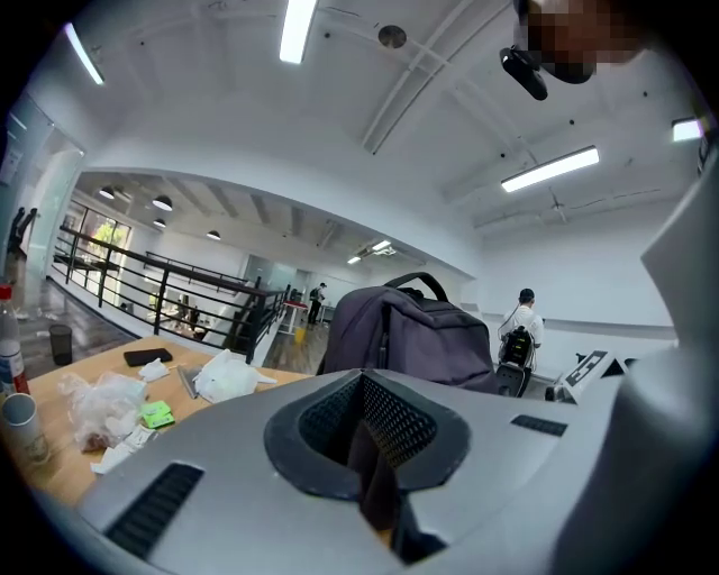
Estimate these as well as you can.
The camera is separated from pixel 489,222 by 2.73 m.
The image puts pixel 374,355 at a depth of 0.17 m.
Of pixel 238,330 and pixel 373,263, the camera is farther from pixel 373,263.
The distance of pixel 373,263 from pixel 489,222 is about 3.30 m.
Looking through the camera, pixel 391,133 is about 1.87 m away.
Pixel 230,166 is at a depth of 1.58 m.
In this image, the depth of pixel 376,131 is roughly 1.88 m.
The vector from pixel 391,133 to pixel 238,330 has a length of 3.50 m.
